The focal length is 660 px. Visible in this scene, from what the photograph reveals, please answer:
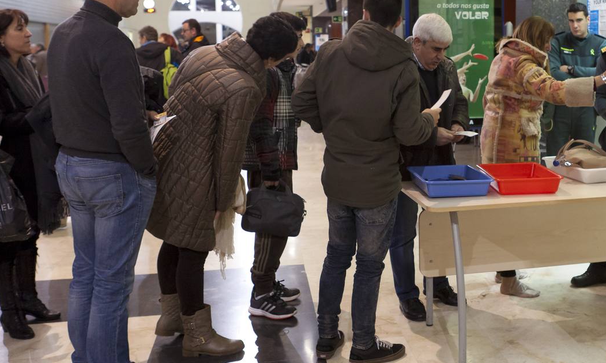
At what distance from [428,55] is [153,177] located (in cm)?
142

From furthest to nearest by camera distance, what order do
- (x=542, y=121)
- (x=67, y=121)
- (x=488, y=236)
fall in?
(x=542, y=121)
(x=488, y=236)
(x=67, y=121)

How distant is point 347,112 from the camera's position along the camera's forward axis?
8.77ft

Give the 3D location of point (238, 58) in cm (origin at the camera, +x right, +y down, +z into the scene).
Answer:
(-27, -52, 280)

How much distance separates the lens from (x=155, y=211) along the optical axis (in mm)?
2931

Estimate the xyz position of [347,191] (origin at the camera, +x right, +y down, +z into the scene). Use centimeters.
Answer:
(19, 4, 275)

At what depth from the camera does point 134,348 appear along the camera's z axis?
10.7 feet

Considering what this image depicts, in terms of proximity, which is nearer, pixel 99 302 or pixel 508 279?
pixel 99 302

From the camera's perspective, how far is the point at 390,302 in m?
3.73

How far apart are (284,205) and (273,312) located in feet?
2.51

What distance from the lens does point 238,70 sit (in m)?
2.78

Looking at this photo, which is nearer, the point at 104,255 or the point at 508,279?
the point at 104,255

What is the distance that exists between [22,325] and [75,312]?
3.24 feet

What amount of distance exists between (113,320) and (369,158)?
3.88 ft

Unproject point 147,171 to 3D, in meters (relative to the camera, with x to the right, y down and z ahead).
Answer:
(-0.57, -0.04, 2.49)

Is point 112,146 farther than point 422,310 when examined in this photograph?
No

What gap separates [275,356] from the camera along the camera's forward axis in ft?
10.3

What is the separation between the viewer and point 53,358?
126 inches

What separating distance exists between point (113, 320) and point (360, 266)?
104cm

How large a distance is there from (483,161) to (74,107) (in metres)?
2.29

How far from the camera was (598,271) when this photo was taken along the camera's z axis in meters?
3.86

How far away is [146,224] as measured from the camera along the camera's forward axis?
2.78 metres

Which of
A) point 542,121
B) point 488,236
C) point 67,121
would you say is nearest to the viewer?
point 67,121
